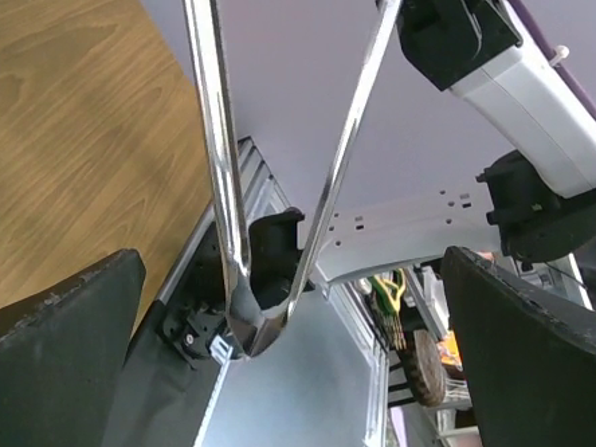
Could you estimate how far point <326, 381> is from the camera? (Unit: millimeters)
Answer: 859mm
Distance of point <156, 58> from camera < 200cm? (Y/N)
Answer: Y
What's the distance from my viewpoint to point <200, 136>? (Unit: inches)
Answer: 28.9in
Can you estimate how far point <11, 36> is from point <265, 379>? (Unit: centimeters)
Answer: 49.4cm
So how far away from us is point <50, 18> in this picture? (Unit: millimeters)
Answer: 531mm
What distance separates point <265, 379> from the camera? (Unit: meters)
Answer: 0.701m
